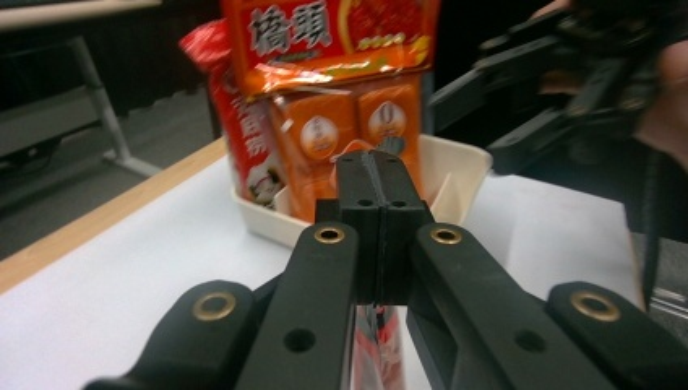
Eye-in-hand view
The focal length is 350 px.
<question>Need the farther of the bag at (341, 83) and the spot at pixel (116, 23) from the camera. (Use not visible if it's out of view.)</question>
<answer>spot at pixel (116, 23)</answer>
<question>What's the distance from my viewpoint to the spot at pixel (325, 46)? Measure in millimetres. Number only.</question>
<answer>300</answer>
